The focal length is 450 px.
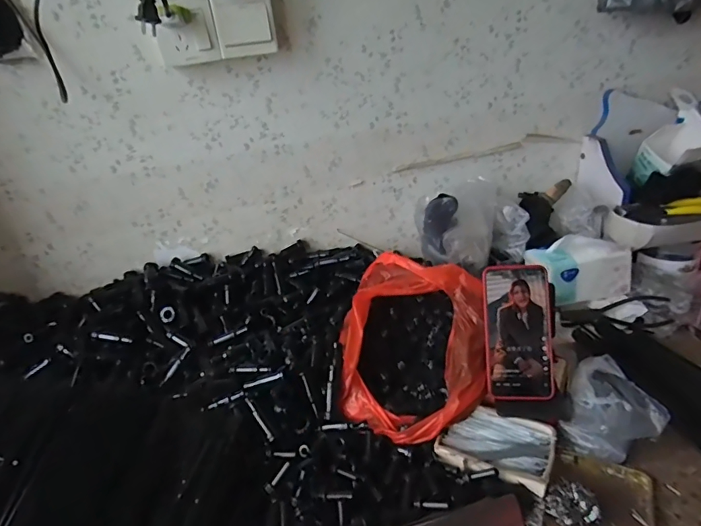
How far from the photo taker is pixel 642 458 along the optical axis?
1.758ft

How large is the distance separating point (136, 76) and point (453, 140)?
0.551 meters

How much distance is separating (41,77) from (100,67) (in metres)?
0.086

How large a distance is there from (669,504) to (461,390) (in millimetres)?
239

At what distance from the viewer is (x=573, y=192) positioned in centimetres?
81.6

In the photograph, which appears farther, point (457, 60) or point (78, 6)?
point (457, 60)

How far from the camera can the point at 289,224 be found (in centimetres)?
86.4

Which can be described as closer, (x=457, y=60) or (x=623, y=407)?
(x=623, y=407)

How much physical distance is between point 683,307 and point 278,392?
0.652 m

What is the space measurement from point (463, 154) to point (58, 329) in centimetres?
77.6

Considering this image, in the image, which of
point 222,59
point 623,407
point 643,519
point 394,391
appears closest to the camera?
point 643,519

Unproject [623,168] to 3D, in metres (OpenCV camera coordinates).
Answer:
(0.549, -0.189, 0.906)

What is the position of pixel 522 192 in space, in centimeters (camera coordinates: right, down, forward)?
(34.7, -14.2, 90.9)

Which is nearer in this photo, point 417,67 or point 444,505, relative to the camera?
point 444,505

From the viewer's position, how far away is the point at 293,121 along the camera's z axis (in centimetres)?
77.8

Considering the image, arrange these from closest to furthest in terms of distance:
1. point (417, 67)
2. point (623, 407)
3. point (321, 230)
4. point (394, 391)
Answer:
point (623, 407), point (394, 391), point (417, 67), point (321, 230)

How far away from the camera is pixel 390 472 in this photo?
531 mm

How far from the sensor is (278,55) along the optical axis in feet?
2.383

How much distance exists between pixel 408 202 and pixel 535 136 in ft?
0.900

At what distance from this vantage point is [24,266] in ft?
2.639

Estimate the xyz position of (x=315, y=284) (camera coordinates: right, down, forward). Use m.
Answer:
(-0.065, 0.039, 0.826)

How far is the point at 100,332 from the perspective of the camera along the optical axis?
70.8 centimetres

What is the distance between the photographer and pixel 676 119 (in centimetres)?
85.2
